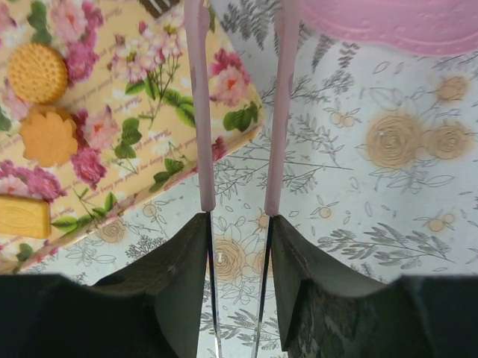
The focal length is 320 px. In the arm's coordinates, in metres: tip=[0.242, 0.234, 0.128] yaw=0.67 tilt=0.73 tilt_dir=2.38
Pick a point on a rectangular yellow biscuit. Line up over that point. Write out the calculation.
Rectangular yellow biscuit: pixel (19, 214)
Spot straight below the gripper: (260, 182)
Error right in the image ≈ -0.214 m
Error up in the image ≈ -0.030 m
Image right, in the arm's axes = (cos(yaw), sin(yaw)) = (cos(0.67), sin(0.67)) = (0.784, 0.621)
Image up, in the arm's axes = (-sin(yaw), cos(yaw)) = (-0.621, 0.784)
Move = error right × image right + error up × image up = -0.214 × (0.784, 0.621) + (-0.030) × (-0.621, 0.784) = (-0.149, -0.156) m
Target = tip + move = (0.242, 0.234) + (-0.149, -0.156) = (0.093, 0.078) m
Distance to move = √((-0.149)² + (-0.156)²) = 0.216 m
Lined up before the move (within 0.02 m)? 0.216 ≥ 0.02, so no
